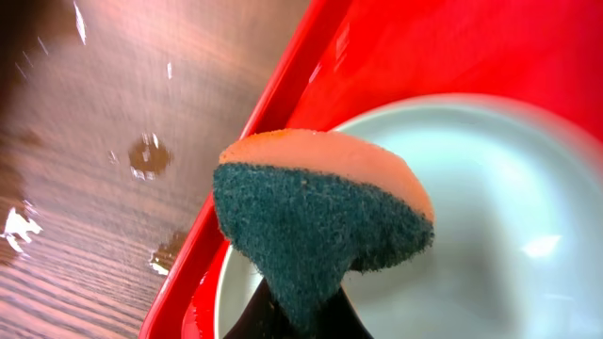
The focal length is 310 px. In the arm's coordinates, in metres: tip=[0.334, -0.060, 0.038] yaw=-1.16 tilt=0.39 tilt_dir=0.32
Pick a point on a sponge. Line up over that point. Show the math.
Sponge: pixel (325, 212)
Going straight down, the gripper lands at: (299, 278)
Error right in the image: about 0.005 m
Error up in the image: about 0.026 m
Image right, in the arm's axes = (cos(yaw), sin(yaw)) = (cos(-1.16), sin(-1.16)) = (0.399, -0.917)
Image up, in the arm's axes = (-sin(yaw), cos(yaw)) = (0.917, 0.399)
Move = error right * image right + error up * image up = 0.005 * (0.399, -0.917) + 0.026 * (0.917, 0.399) = (0.026, 0.006) m
Target = tip + move = (0.334, -0.060) + (0.026, 0.006) = (0.360, -0.054) m
Length of the move = sqrt(0.026^2 + 0.006^2) = 0.027 m
Lined up before the move (within 0.02 m)? 0.027 >= 0.02, so no
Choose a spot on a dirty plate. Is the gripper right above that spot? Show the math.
Dirty plate: pixel (505, 281)
Going straight down, the gripper lands at: (299, 278)
Error right in the image: about 0.102 m
Error up in the image: about -0.023 m
Image right, in the arm's axes = (cos(yaw), sin(yaw)) = (cos(-1.16), sin(-1.16)) = (0.399, -0.917)
Image up, in the arm's axes = (-sin(yaw), cos(yaw)) = (0.917, 0.399)
Move = error right * image right + error up * image up = 0.102 * (0.399, -0.917) + (-0.023) * (0.917, 0.399) = (0.020, -0.103) m
Target = tip + move = (0.334, -0.060) + (0.020, -0.103) = (0.354, -0.163) m
Length of the move = sqrt(0.020^2 + (-0.103)^2) = 0.105 m
Lined up (within 0.02 m)? 0.105 >= 0.02, so no
